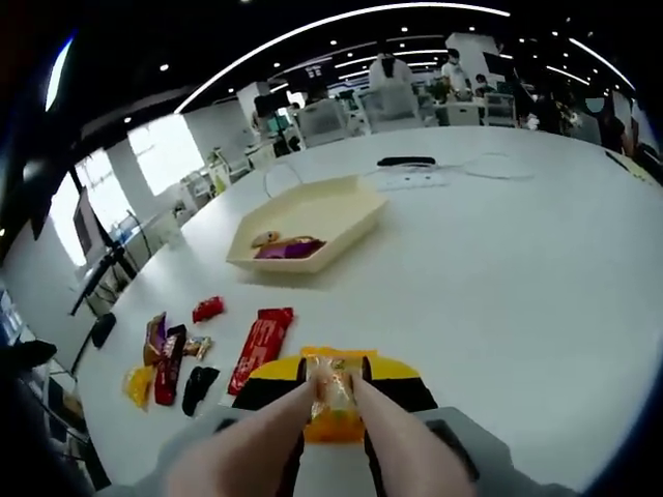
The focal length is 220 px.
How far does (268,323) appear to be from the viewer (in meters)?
0.167

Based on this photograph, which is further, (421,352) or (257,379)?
(421,352)

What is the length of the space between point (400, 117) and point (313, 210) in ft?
5.057

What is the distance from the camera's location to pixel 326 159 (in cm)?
60.4

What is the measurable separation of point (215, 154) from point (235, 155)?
363 millimetres

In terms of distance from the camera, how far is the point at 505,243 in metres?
0.167

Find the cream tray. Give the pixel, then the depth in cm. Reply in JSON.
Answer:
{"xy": [347, 210], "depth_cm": 28.9}

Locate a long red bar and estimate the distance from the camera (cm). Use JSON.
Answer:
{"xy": [259, 338], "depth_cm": 15.7}

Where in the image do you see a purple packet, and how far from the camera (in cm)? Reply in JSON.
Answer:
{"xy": [282, 247], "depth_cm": 22.8}

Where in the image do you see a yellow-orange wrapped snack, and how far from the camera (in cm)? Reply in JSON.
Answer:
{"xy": [332, 391], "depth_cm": 10.0}

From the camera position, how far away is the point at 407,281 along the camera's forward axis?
0.576 feet

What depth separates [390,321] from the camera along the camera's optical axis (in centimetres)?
15.2

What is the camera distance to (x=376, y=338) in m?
0.145

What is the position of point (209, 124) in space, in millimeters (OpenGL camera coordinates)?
(-3183, 3359, -4160)

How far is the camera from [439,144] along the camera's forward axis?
18.50 inches

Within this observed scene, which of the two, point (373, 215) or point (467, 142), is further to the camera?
point (467, 142)

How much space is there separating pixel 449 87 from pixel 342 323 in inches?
127.46

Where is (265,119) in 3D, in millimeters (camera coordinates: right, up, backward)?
(-1232, 2444, -3213)

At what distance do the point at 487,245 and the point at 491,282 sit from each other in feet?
0.154

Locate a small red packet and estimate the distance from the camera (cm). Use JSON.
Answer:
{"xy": [207, 308], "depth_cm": 20.7}

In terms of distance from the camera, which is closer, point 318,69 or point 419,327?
point 419,327

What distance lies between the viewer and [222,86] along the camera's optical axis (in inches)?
143.70
